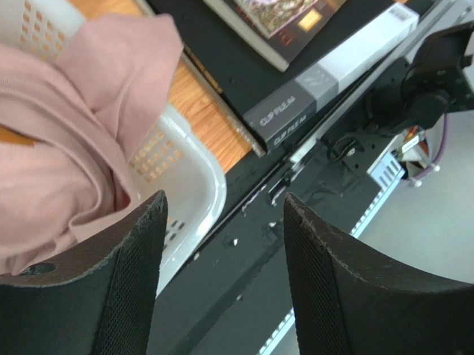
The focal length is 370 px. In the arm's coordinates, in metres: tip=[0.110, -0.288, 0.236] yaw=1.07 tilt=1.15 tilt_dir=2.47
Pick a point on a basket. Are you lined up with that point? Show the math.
Basket: pixel (195, 181)
Where the gripper would land, going straight down: (140, 227)
Offset right in the image ≈ 0.028 m
Offset up in the image ≈ 0.032 m
Image right, in the arm's axes = (cos(yaw), sin(yaw)) = (cos(1.07), sin(1.07)) = (0.480, 0.877)
Image up, in the arm's axes = (-sin(yaw), cos(yaw)) = (-0.877, 0.480)
Move = offset right · image right + offset up · image up = 0.028 · (0.480, 0.877) + 0.032 · (-0.877, 0.480) = (-0.015, 0.040) m
New position = tip + move = (0.110, -0.288) + (-0.015, 0.040) = (0.095, -0.248) m
Distance to move = √((-0.015)² + 0.040²) = 0.043 m
Lined up (within 0.02 m)? 0.043 ≥ 0.02, so no
